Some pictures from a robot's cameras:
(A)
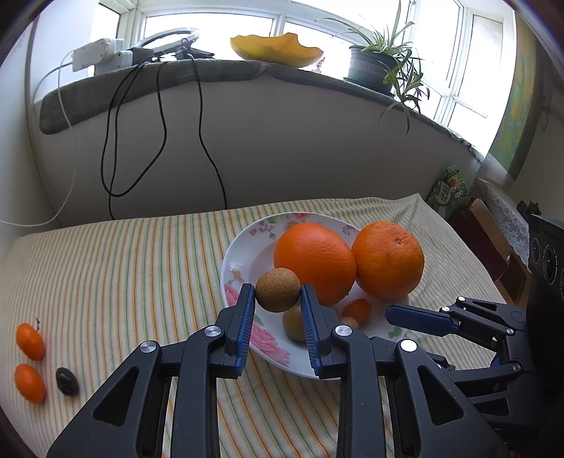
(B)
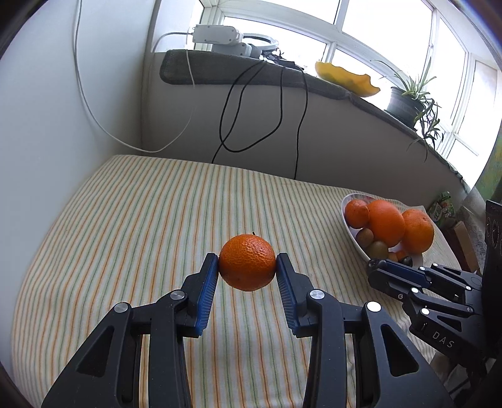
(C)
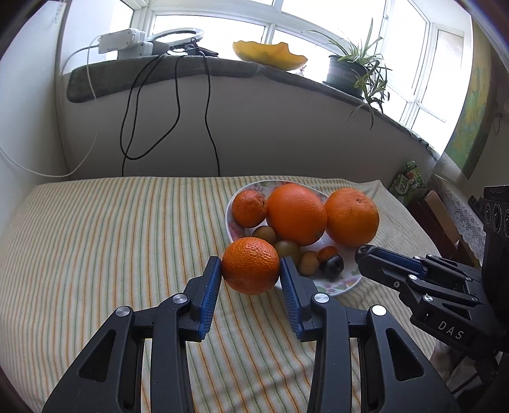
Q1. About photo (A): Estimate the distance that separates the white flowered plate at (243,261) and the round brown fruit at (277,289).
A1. From the white flowered plate at (243,261) to the round brown fruit at (277,289) it is 8.7 centimetres.

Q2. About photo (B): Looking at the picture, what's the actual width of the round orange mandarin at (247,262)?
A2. Width-wise, the round orange mandarin at (247,262) comes in at 3.4 centimetres.

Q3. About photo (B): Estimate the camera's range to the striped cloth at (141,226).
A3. The estimated depth of the striped cloth at (141,226) from the camera is 19.5 centimetres.

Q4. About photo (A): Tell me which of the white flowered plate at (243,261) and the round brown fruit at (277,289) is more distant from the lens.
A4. Measured from the camera, the farther of the white flowered plate at (243,261) and the round brown fruit at (277,289) is the white flowered plate.

